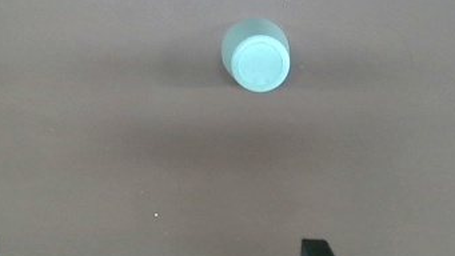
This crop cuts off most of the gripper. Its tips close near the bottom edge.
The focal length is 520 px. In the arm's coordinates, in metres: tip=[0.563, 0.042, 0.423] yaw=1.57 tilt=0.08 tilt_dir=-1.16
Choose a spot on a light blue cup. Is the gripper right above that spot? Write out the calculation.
Light blue cup: at (256, 51)
Spot straight below the gripper: (201, 60)
Error right in the picture ~ 0.056 m
Error up in the picture ~ 0.022 m
Picture right, in the arm's axes = (cos(yaw), sin(yaw)) = (cos(1.57), sin(1.57)) = (0.001, 1.000)
Picture up, in the arm's axes = (-sin(yaw), cos(yaw)) = (-1.000, 0.001)
Move = error right * picture right + error up * picture up = 0.056 * (0.001, 1.000) + 0.022 * (-1.000, 0.001) = (-0.022, 0.056) m
Goal = tip + move = (0.563, 0.042) + (-0.022, 0.056) = (0.541, 0.098) m
Distance to move = sqrt((-0.022)**2 + 0.056**2) = 0.060 m
Lined up (within 0.02 m)? 0.060 >= 0.02, so no
